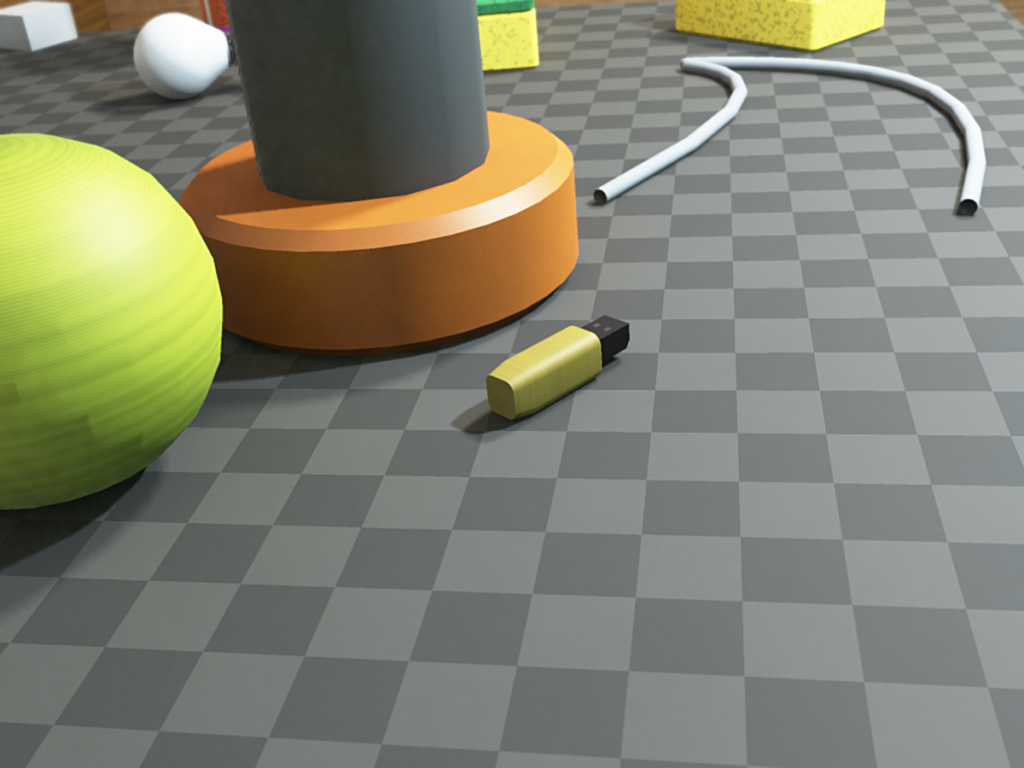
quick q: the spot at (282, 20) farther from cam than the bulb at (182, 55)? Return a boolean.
False
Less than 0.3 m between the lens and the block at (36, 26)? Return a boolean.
False
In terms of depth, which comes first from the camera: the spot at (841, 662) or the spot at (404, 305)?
The spot at (841, 662).
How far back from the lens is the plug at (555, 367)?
0.265 m.
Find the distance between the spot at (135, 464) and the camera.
0.238 m.
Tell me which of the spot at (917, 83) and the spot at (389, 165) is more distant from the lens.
The spot at (917, 83).
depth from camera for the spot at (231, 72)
0.592 m.
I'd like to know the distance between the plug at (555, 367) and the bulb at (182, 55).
0.339 m.
